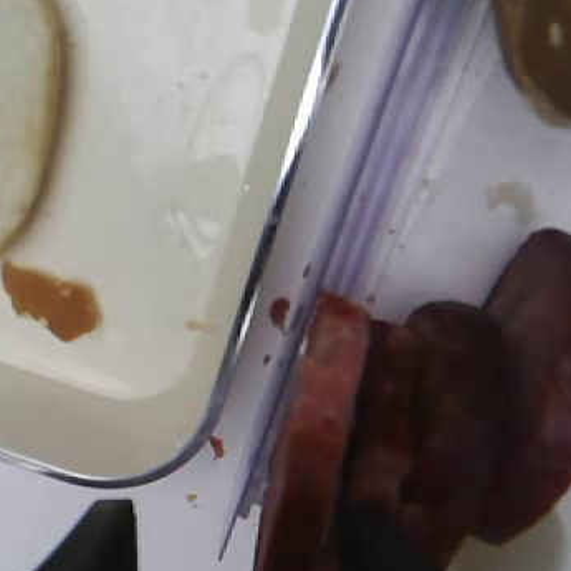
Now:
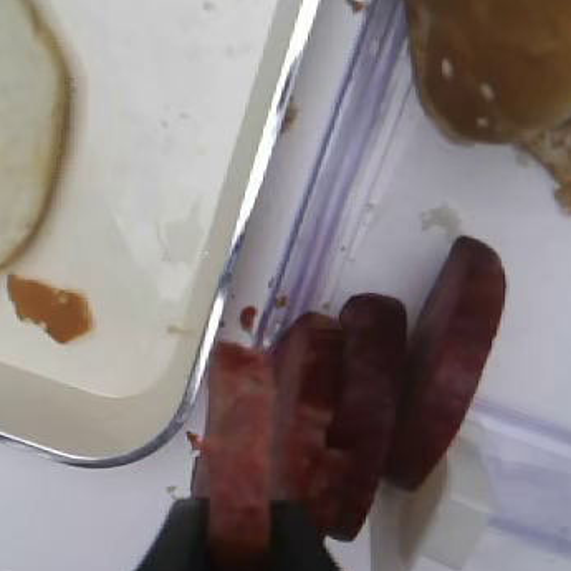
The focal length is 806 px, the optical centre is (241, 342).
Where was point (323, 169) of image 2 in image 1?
[370, 138]
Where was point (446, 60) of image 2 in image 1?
[555, 24]
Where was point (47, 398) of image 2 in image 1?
[52, 401]
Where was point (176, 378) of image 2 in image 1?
[197, 379]
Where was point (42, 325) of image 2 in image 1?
[42, 321]
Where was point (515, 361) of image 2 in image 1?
out of view
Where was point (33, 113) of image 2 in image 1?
[23, 77]
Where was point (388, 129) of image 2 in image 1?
[449, 90]
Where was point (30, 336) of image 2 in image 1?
[30, 333]
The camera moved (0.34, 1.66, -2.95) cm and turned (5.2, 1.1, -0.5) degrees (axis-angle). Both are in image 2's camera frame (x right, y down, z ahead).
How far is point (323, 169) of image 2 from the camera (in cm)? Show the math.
Match in image 1: (370, 138)
Lens distortion: small
With the camera's turn undone = (370, 138) rotated by (-5.2, -1.1, 0.5) degrees = (353, 216)
Shift in y = 216 - 169 = 47 px
Pixels from centre = 216 - 342 = -126 px
Depth = (focal length * move down - pixels from centre * move ahead) / shift = (806 * 1.66 - (-126) * (-2.95)) / 47 = (1337.96 - 371.7) / 47 = 966.26 / 47 = 20.6 cm
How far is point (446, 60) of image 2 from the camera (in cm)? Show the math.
Match in image 1: (555, 24)
Lens distortion: small
With the camera's turn undone = (555, 24) rotated by (-5.2, -1.1, 0.5) degrees = (530, 110)
Shift in x = 530 - 446 = 84 px
Pixels from centre = 530 - 241 = 289 px
Depth = (focal length * move right - pixels from centre * move ahead) / shift = (806 * 0.34 - 289 * (-2.95)) / 84 = (274.04 - (-852.55)) / 84 = 1126.59 / 84 = 13.4 cm
